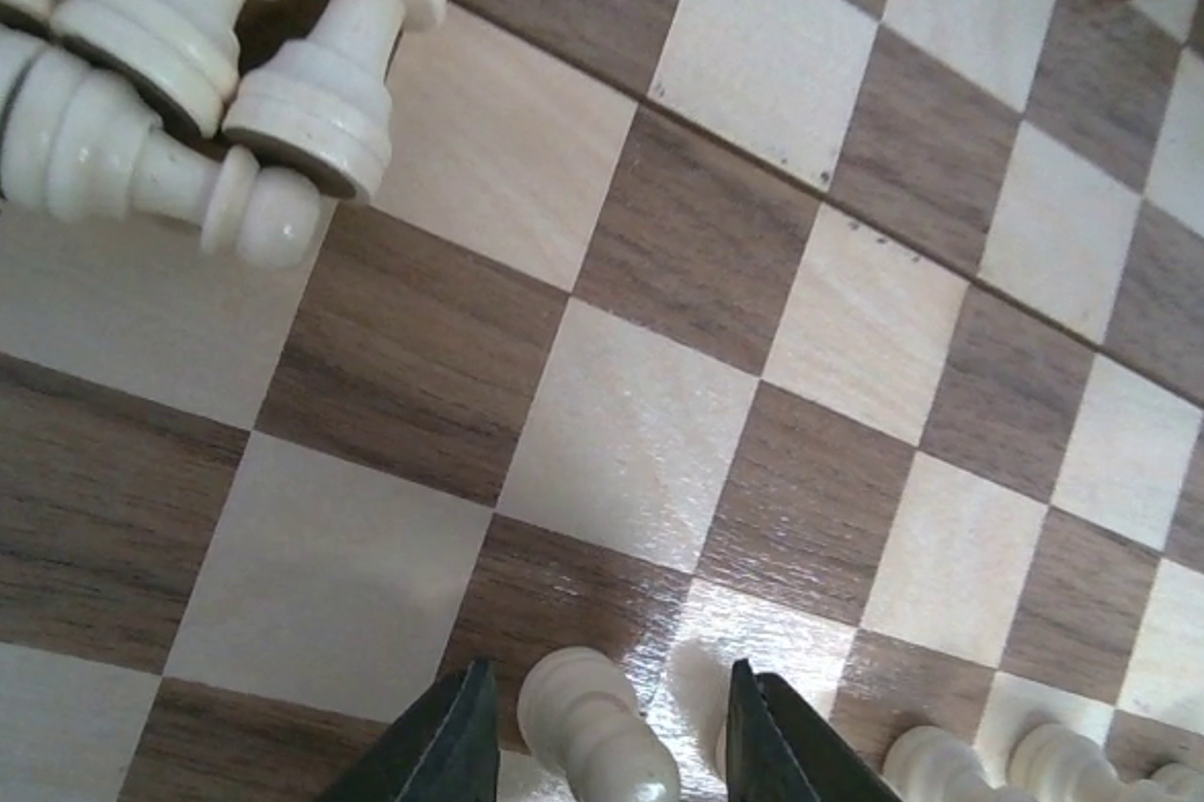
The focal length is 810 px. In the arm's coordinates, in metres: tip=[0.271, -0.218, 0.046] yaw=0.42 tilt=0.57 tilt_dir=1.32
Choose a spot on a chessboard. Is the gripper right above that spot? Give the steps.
Chessboard: pixel (786, 312)
Spot straight below the gripper: (615, 714)
Offset right in the picture ~ 0.030 m
Offset up in the picture ~ 0.051 m
Picture right, in the arm's axes = (cos(yaw), sin(yaw)) = (cos(0.42), sin(0.42)) = (0.913, 0.408)
Picture up, in the arm's axes = (-sin(yaw), cos(yaw)) = (-0.408, 0.913)
Move = offset right * picture right + offset up * picture up = 0.030 * (0.913, 0.408) + 0.051 * (-0.408, 0.913) = (0.007, 0.059) m
Target = tip + move = (0.271, -0.218) + (0.007, 0.059) = (0.278, -0.159) m
Length of the move = sqrt(0.007**2 + 0.059**2) = 0.059 m
Lined up (within 0.02 m)? 0.059 >= 0.02, so no
